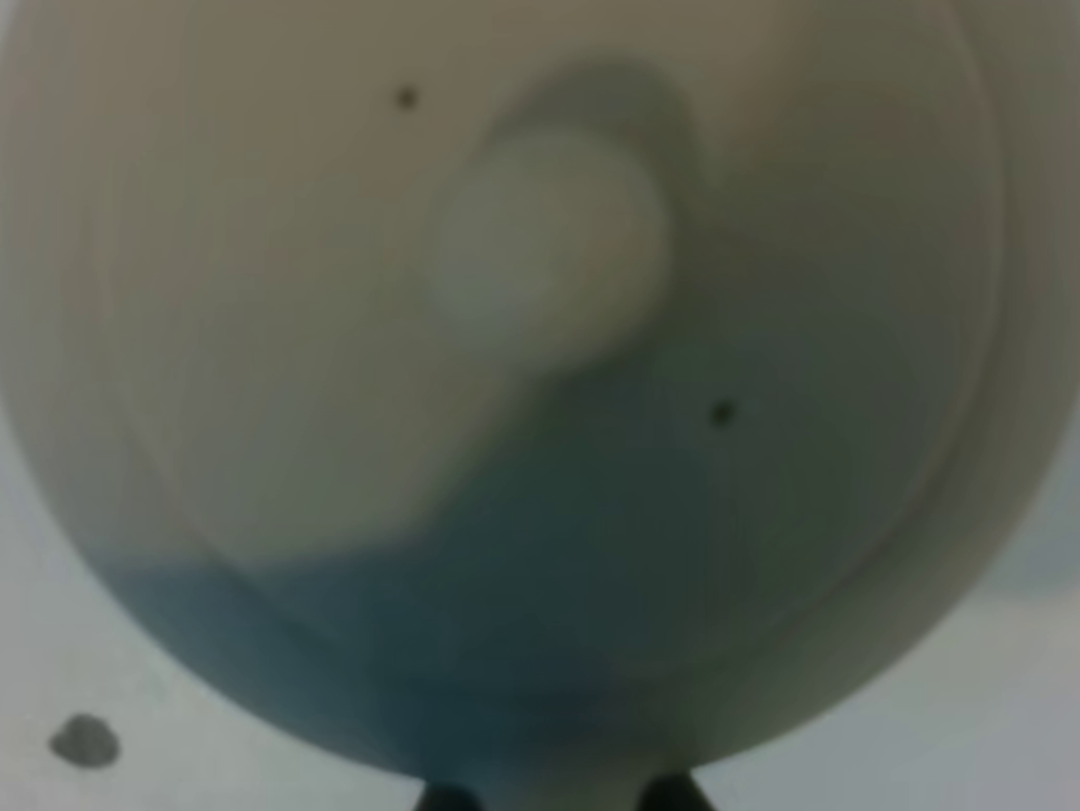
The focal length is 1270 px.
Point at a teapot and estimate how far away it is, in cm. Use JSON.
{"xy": [534, 357], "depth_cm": 14.4}
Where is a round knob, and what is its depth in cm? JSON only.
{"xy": [551, 251], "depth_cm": 14.0}
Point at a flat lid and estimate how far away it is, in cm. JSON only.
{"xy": [284, 230], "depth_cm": 14.0}
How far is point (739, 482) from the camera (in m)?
0.149
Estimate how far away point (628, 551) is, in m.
0.151
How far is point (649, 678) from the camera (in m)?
0.158
